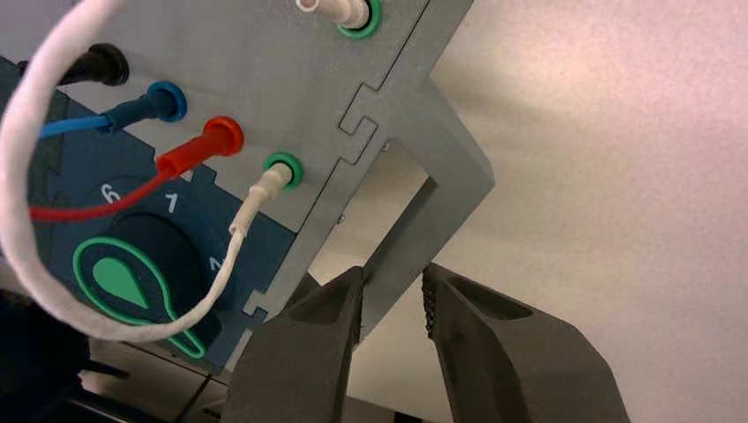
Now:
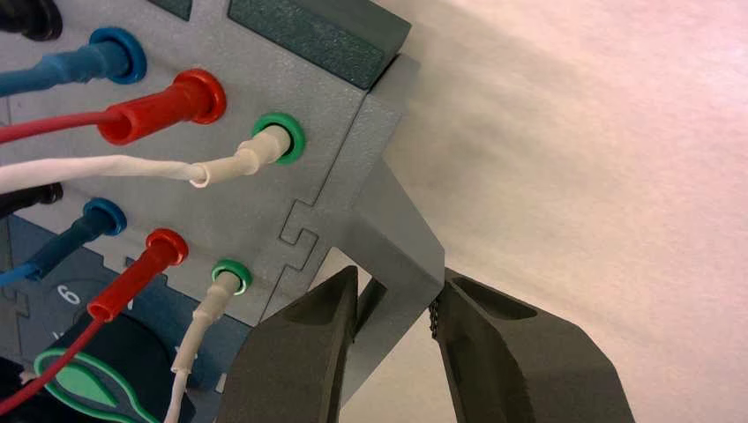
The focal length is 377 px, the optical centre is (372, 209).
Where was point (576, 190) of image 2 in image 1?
out of view
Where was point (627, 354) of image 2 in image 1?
[719, 103]
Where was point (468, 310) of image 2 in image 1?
on the gripper
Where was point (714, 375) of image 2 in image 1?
out of view
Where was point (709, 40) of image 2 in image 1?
out of view
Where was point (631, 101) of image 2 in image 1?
out of view
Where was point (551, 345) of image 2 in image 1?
on the gripper
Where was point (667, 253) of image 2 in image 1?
out of view
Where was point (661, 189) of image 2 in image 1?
out of view
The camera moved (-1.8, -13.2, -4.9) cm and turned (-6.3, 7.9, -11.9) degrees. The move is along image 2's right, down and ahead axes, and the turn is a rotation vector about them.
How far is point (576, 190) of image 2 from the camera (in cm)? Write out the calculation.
Same point in image 1: out of view, so can't triangulate
Estimated depth ≈ 19.1 cm
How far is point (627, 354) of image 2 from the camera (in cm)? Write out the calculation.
Same point in image 1: (719, 103)
Lens distortion: small
Without the rotation = (719, 103) rotated by (6.3, -7.9, 11.9) degrees = (657, 135)
Disparity in y = 135 - 354 = -219 px
Pixels from centre = 135 - 209 = -74 px
Depth = (focal length · move down - pixels from centre · move ahead) / disparity = (377 · (-13.2) - (-74) · (-4.9)) / (-219) = (-4976.4 - 362.6) / (-219) = -5339 / (-219) = 24.4 cm
